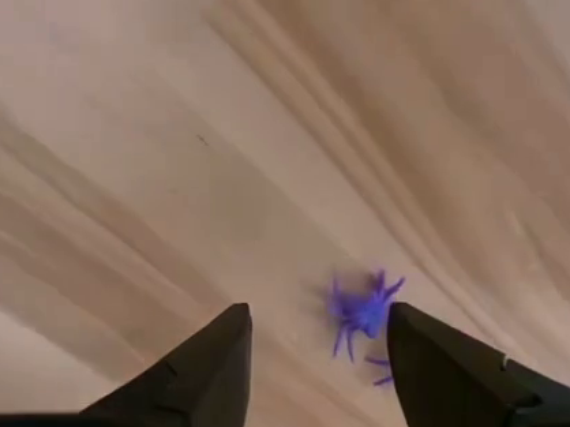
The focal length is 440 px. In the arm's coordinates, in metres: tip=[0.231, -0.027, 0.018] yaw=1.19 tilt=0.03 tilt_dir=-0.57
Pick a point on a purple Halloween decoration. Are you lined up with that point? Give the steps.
Purple Halloween decoration: at (359, 311)
Going straight down, the gripper lands at: (319, 271)
Error right in the image ≈ 0.014 m
Error up in the image ≈ -0.015 m
Image right, in the arm's axes = (cos(yaw), sin(yaw)) = (cos(1.19), sin(1.19)) = (0.372, 0.928)
Image up, in the arm's axes = (-sin(yaw), cos(yaw)) = (-0.928, 0.372)
Move = error right × image right + error up × image up = 0.014 × (0.372, 0.928) + (-0.015) × (-0.928, 0.372) = (0.019, 0.007) m
New position = tip + move = (0.231, -0.027) + (0.019, 0.007) = (0.250, -0.020) m
Length of the move = √(0.019² + 0.007²) = 0.02025 m
Lined up (within 0.02 m)? 0.02025 ≥ 0.02, so no
